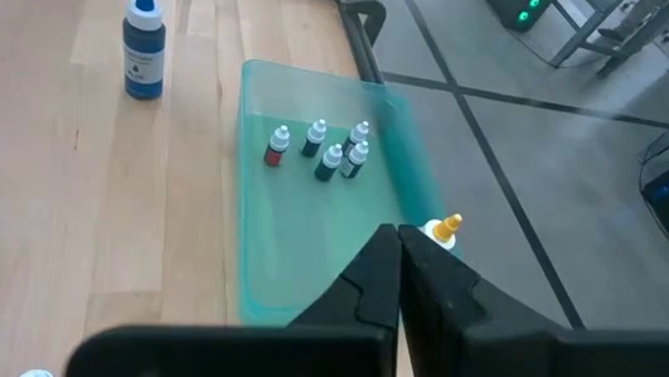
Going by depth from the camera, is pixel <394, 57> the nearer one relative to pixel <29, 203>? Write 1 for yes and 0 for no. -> 0
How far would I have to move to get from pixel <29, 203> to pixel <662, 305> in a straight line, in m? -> ~2.46 metres
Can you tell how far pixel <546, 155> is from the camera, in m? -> ~2.32 metres
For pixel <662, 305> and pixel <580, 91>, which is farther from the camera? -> pixel <580, 91>
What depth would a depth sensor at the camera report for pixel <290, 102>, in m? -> ~0.46 metres
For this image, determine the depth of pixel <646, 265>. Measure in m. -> ~2.04 metres
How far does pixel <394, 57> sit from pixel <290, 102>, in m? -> ~2.09 metres
